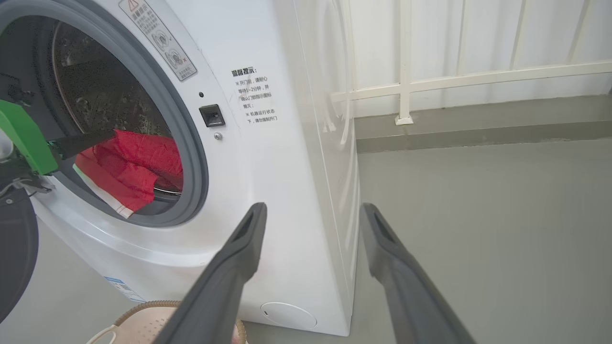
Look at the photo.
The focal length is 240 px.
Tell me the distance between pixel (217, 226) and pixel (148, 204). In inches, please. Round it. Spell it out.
five inches
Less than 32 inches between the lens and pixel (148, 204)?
yes
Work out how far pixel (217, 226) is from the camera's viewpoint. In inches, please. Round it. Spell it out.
thirteen inches
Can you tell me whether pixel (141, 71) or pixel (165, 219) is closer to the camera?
pixel (141, 71)
